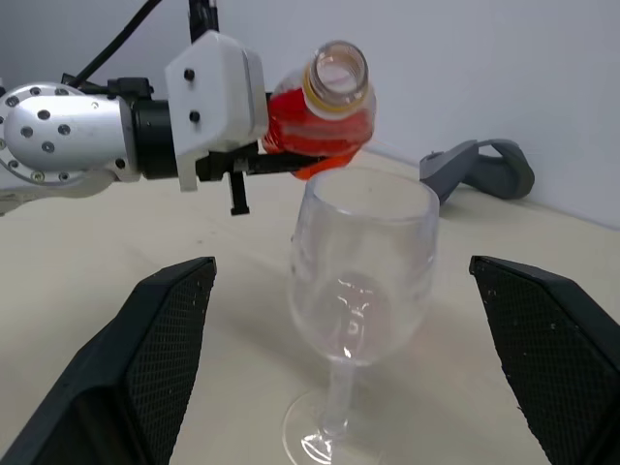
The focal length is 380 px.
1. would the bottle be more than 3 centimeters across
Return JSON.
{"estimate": true}
